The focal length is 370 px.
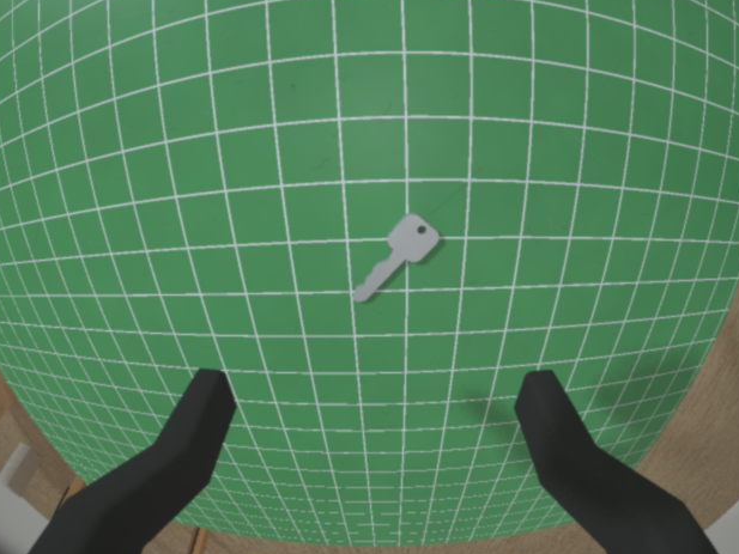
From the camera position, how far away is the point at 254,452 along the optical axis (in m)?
0.247

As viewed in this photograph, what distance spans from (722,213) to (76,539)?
0.300 meters

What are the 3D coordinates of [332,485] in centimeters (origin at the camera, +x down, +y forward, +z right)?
(16.9, 26.5, -3.0)

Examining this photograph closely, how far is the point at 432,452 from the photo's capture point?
239mm

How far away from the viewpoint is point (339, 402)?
0.214 meters

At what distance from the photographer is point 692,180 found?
0.139 meters

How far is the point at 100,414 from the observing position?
0.799 ft

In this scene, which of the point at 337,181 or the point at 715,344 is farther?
the point at 715,344

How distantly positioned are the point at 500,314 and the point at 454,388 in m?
0.056

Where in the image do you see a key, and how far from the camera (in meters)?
(403, 250), 0.162 meters

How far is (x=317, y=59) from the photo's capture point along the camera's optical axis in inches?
4.97

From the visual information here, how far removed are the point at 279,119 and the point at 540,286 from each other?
146mm

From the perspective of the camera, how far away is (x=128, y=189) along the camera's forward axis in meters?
0.152

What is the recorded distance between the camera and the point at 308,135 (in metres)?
0.142

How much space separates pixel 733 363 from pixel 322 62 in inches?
76.97

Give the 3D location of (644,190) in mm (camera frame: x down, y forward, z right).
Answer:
(-44, 145, 138)

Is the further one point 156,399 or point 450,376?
point 156,399
